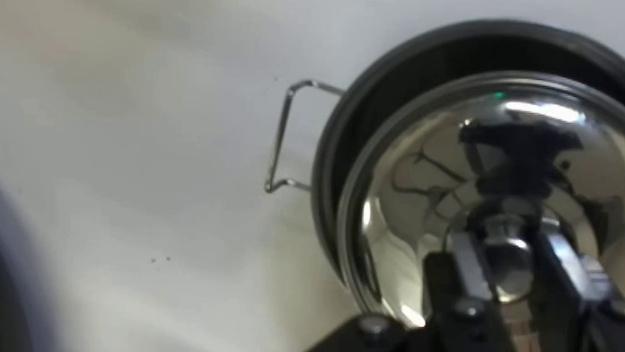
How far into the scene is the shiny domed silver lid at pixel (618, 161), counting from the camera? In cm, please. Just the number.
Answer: 16.5
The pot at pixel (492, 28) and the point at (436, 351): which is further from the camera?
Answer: pot at pixel (492, 28)
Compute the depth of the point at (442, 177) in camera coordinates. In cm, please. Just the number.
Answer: 17.6
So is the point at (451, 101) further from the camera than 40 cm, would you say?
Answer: No.
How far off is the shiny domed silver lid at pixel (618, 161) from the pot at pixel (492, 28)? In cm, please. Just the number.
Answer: 4.9
